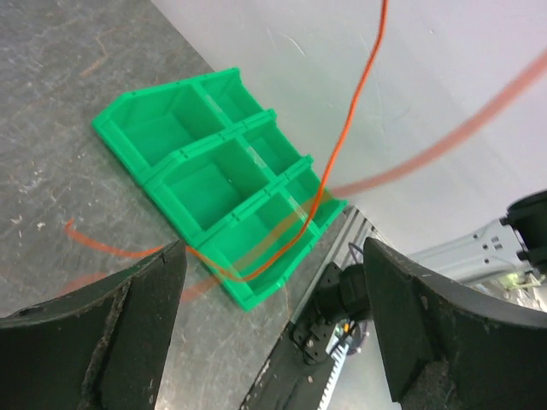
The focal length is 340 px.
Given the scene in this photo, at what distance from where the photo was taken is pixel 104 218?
0.46m

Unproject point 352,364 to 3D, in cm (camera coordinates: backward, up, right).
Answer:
(-60.4, -28.7, 13.4)

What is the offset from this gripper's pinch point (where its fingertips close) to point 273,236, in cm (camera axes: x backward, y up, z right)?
(-48.0, -3.7, -0.9)

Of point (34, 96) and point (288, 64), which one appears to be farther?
point (288, 64)

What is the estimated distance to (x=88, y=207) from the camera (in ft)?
1.50

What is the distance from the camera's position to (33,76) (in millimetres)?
497

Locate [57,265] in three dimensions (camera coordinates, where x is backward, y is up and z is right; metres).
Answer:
(-0.403, -0.072, -0.268)

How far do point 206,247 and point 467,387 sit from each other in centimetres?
44.5

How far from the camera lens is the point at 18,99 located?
46.7cm

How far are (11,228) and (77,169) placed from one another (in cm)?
11.5

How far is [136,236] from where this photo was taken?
47.8cm

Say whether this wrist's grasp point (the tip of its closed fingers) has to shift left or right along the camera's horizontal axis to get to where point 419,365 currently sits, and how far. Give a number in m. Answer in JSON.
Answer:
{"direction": "right", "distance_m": 0.042}

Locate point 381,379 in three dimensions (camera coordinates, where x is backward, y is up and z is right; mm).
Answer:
(-629, -329, 195)

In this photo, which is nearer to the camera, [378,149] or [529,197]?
[529,197]

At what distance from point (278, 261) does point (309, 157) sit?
22.8 centimetres

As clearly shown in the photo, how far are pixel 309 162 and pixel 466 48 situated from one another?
0.34 metres

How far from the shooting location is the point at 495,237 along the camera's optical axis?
0.42 m

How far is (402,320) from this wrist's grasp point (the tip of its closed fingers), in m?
0.06

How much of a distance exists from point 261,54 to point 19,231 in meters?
0.57

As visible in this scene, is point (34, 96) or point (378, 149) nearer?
point (34, 96)

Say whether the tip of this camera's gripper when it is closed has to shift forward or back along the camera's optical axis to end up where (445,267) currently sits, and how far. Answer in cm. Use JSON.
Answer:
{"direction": "forward", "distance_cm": 30.3}

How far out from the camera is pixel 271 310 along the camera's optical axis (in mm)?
557

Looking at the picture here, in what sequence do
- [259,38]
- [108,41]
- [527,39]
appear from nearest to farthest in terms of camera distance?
[527,39] → [108,41] → [259,38]

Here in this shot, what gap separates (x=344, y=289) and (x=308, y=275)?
11.6 cm

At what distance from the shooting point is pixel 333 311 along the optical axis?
1.906 ft

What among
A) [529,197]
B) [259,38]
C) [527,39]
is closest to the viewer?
[529,197]

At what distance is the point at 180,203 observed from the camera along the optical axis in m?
0.49
